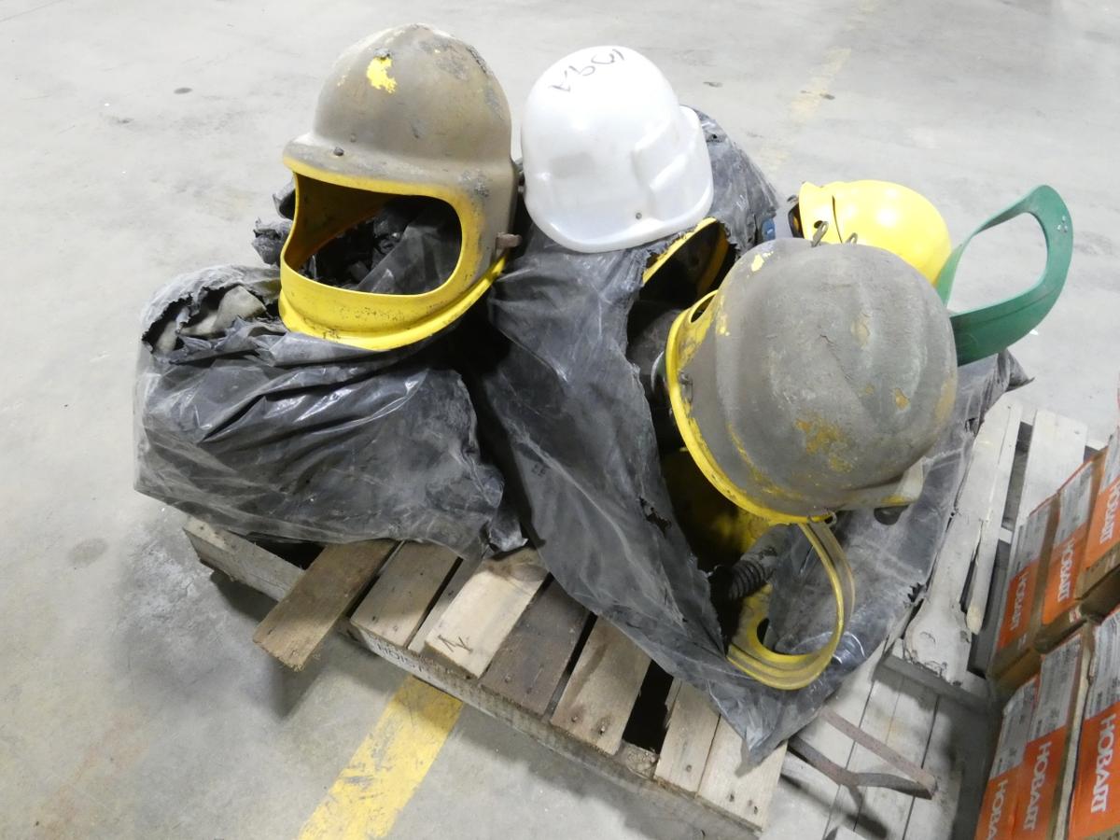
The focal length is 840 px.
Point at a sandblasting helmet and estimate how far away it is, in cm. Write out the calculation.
Pixel: (394, 155)
Opposite edges: (354, 345), (439, 32)
Size in the image = √((439 - 354)² + (345 - 32)²) = 324 px
Physical size ≈ 38.9 cm
Distance from the camera = focal length × physical size / size in the image = 840 × 38.9 / 324 = 100.9 cm
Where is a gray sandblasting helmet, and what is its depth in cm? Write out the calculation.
Pixel: (813, 379)
Opposite edges: (685, 441), (947, 315)
Size in the image = √((947 - 685)² + (441 - 315)²) = 291 px
Physical size ≈ 26.9 cm
Distance from the camera = focal length × physical size / size in the image = 840 × 26.9 / 291 = 77.6 cm
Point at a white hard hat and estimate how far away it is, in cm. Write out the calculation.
Pixel: (610, 152)
Opposite edges: (567, 56), (653, 240)
Size in the image = √((653 - 567)² + (240 - 56)²) = 203 px
Physical size ≈ 24.8 cm
Distance from the camera = focal length × physical size / size in the image = 840 × 24.8 / 203 = 102.6 cm
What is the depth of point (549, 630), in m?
1.128
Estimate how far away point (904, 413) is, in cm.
75.3
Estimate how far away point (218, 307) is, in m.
1.094
